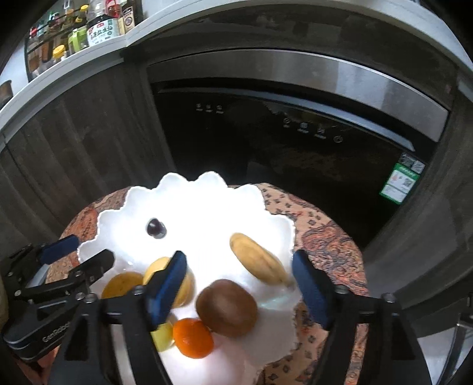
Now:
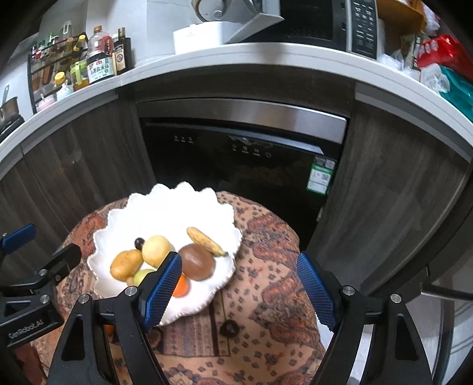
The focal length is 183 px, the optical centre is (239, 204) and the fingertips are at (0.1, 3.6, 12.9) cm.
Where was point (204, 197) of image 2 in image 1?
[242, 198]
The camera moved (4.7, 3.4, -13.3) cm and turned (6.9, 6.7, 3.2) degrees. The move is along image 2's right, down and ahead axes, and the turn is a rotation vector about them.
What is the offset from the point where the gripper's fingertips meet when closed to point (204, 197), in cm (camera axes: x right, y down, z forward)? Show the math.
In image 1: (242, 198)
Lens distortion: small
With the camera's turn undone = (242, 198) rotated by (-6.9, -6.7, -3.2) degrees = (221, 221)
Shift in y = 221 − 197 = 24 px
Pixels from centre = 221 − 204 = 17 px
Depth = (focal length × move down − pixels from centre × move ahead) ÷ shift = (183 × 3.4 − 17 × (-13.3)) ÷ 24 = (622.2 − (-226.1)) ÷ 24 = 848.3 ÷ 24 = 35.3 cm
Right of the camera ≈ -6.7 cm
Down from the camera ≈ -1.2 cm
From the fingertips = (right, down, depth) − fingertips = (-6.7, -1.2, 35.3) − (0.1, 3.6, 12.9) = (-6.8, -4.8, 22.4) cm
Between the fingers? no
